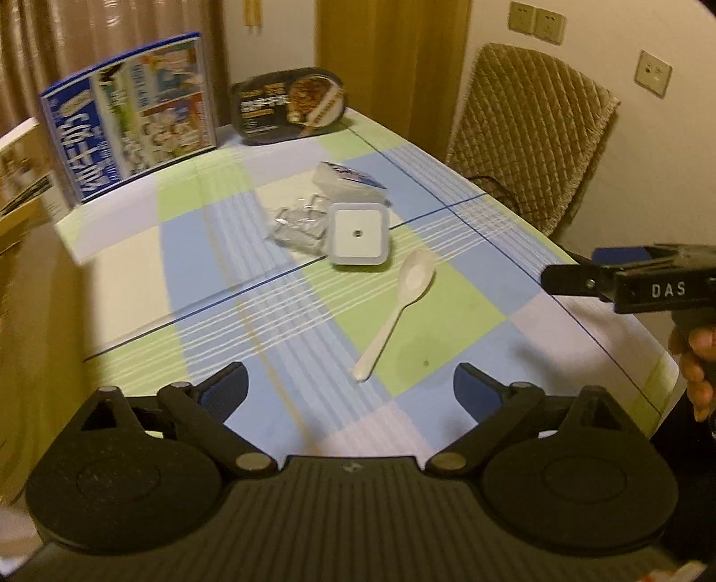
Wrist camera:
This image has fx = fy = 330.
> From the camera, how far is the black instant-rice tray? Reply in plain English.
The distance from the camera to the black instant-rice tray is 51.6 centimeters.
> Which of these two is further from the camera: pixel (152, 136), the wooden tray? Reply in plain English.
This photo doesn't show any wooden tray.
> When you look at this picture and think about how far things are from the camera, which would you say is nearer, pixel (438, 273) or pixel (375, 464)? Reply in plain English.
Pixel (438, 273) and pixel (375, 464) differ in depth, and the closer of them is pixel (375, 464).
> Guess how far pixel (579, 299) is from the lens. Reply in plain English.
The camera's distance to pixel (579, 299) comes out to 33.0 centimeters.
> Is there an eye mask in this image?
nope
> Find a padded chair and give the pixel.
(533, 130)
